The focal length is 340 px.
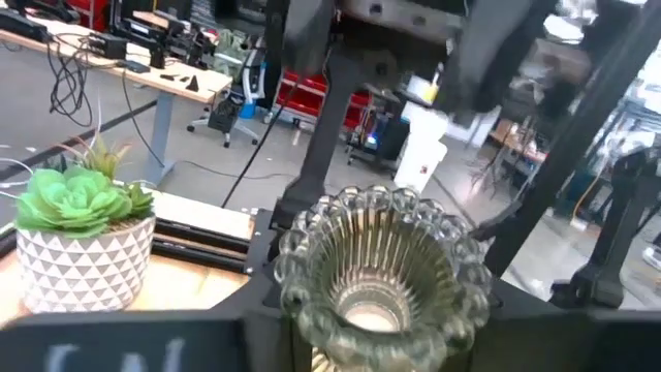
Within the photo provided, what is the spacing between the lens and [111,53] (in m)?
1.688

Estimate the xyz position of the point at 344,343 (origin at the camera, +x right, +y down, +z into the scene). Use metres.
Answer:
(0.002, 0.031, 0.068)

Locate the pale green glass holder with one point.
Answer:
(377, 271)

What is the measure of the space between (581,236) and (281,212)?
5282 mm

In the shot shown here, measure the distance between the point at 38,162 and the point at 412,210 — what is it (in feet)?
8.815

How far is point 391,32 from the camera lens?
16.4cm

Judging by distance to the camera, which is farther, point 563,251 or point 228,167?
point 563,251

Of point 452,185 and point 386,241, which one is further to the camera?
point 452,185

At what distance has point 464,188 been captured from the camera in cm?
418.5

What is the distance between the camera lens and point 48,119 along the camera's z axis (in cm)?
253.4

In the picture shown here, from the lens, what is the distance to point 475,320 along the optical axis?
0.060 meters

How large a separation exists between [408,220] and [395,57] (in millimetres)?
118

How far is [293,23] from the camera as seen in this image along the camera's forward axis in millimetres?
102

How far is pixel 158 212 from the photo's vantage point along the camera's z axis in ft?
2.007

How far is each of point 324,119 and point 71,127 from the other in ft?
9.465

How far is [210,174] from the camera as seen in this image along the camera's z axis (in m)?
2.675

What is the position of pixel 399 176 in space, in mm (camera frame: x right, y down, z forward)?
(755, -147, 3827)

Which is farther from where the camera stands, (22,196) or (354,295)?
(22,196)
